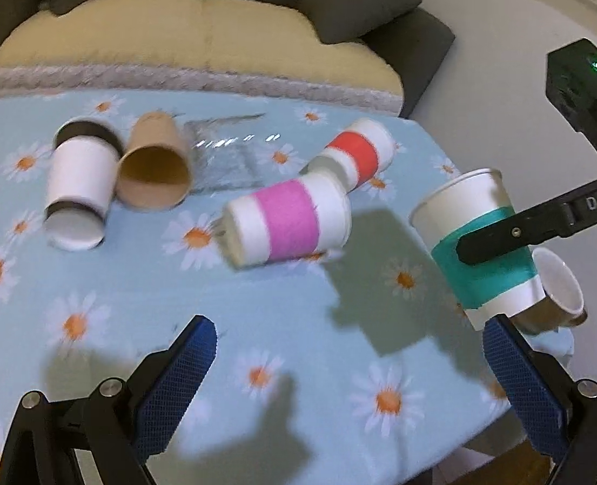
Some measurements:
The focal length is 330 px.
[request] Is it the case that the spot at (393, 216) is closer to the camera than the spot at (293, 258)?
[reply] no
[request] Is it the case that the spot at (511, 366) is closer to the camera than the spot at (464, 423)?
[reply] yes
[request] Is it the case that the spot at (199, 459) is closer to the camera than the spot at (196, 206)?
[reply] yes
[request] The spot at (502, 317) is how far from the camera?
[reply] I'd say 9.4 cm.
[request] Based on this photo, what's the distance between the spot at (199, 459) and the spot at (293, 258)?
[reply] 19.1 cm
[request] what's the real distance the spot at (393, 216) to the spot at (502, 317)
[reply] Around 30.2 cm, point to point.
[request] What's the spatial distance between the spot at (196, 206) and the spot at (511, 366)?
[reply] Best guess: 28.8 cm.
